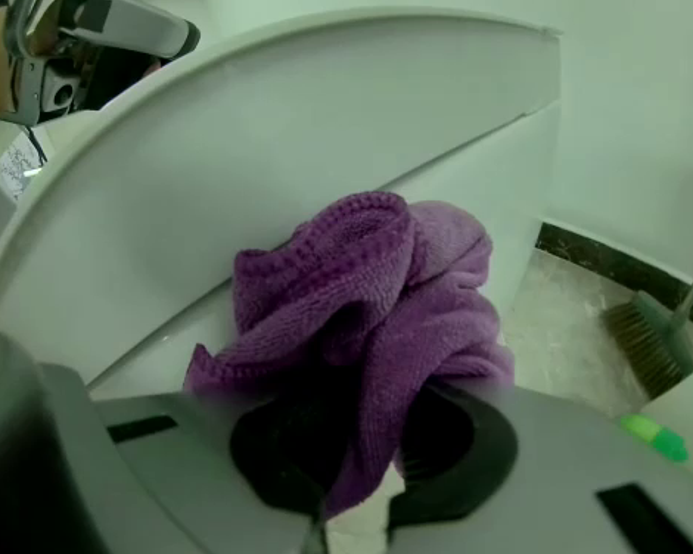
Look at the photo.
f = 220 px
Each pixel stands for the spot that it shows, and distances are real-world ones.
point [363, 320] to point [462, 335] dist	1.7 inches.
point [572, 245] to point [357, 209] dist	25.1 inches.
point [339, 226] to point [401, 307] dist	1.7 inches.
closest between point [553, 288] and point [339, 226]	Point [339, 226].
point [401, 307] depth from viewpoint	3.8 inches.
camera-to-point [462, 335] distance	3.4 inches.
